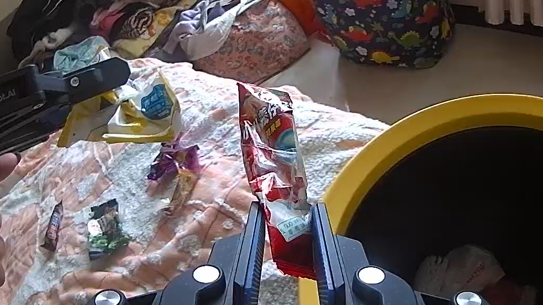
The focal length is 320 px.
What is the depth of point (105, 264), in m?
0.29
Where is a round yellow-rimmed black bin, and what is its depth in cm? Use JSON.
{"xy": [527, 178], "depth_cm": 22.8}
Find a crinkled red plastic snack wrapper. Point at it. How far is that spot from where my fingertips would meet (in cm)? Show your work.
Where the fingertips would meet: at (290, 222), depth ~ 12.9 cm
Crinkled red plastic snack wrapper: at (274, 164), depth ~ 13.0 cm
Ahead = object depth - fingertip depth = 13.0 - 12.9 = 0.1 cm
Right of the fingertips ~ -0.7 cm
Down from the fingertips ~ -2.4 cm
Distance = sqrt(ahead**2 + right**2 + down**2) = sqrt(0.1**2 + (-0.7)**2 + (-2.4)**2) = 2.5 cm
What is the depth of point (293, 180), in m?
0.13
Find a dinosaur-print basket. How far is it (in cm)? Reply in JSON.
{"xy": [393, 18], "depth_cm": 99.7}
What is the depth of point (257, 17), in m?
1.39
